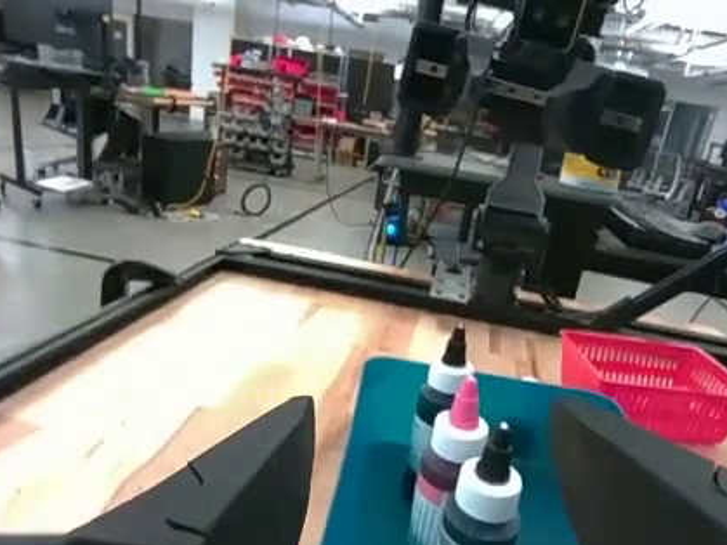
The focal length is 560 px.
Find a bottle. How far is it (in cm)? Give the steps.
Location: (479, 526)
Opposite edges: (443, 519), (516, 536)
Apparent span = √((516 − 443)² + (536 − 519)²) = 75 px
Physical span ≈ 3.2 cm
Distance = focal length × physical span / apparent span = 560 × 3.2 / 75 = 23.9 cm
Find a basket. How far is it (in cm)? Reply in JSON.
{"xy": [681, 396], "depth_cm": 47.7}
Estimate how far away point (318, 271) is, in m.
0.753
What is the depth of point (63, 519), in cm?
31.0
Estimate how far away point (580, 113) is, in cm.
38.7
